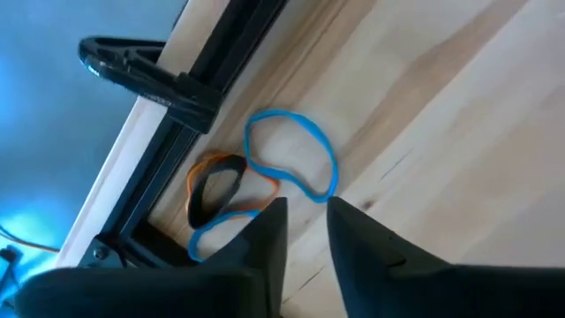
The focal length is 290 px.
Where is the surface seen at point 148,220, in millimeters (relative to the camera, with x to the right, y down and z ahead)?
(-100, 43, 210)

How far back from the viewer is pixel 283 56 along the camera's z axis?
0.159 meters

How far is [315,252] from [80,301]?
0.175 meters

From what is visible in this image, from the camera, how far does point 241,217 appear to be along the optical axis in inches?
7.72

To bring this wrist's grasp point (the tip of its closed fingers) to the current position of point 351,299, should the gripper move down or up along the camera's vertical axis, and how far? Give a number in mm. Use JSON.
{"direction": "down", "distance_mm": 19}

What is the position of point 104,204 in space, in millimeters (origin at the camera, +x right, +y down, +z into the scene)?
(-134, 32, 212)

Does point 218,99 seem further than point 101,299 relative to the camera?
Yes

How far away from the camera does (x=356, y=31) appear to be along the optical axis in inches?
5.87

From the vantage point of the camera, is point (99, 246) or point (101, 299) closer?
point (101, 299)

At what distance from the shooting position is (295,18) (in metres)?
0.152

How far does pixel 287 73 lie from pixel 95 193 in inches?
6.58

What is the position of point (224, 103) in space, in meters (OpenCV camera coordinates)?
(-0.036, -0.035, 0.173)

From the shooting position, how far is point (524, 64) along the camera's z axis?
5.61 inches

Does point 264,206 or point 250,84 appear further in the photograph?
point 264,206

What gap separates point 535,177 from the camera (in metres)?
0.159

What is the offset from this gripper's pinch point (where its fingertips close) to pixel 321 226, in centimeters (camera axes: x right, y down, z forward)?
(1.5, 2.4, 8.1)

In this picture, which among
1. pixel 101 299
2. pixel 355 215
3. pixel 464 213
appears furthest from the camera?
pixel 464 213

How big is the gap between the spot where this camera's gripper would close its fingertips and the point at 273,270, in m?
0.048

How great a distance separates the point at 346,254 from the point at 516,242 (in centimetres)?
15.6

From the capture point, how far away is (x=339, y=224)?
0.287 feet

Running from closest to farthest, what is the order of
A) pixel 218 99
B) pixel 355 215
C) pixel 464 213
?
1. pixel 355 215
2. pixel 218 99
3. pixel 464 213

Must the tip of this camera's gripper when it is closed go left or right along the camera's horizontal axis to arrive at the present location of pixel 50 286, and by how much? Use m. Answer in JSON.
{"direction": "left", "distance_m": 0.039}

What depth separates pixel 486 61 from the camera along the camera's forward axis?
14.4 cm

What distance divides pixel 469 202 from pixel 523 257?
52 millimetres

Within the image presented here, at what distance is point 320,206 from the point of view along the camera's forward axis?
0.186m

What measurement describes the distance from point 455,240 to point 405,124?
8.3 cm

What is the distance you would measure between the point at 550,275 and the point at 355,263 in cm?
4.5
